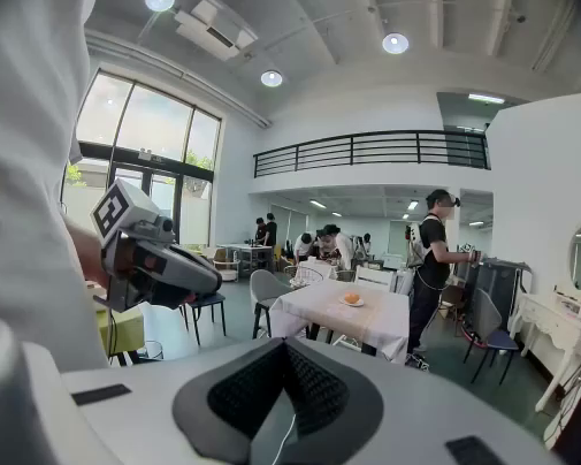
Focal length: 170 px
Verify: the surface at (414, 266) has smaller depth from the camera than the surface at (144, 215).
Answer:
Nope.
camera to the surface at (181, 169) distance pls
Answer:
3.85 meters.
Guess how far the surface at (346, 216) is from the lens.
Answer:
7.65 meters.
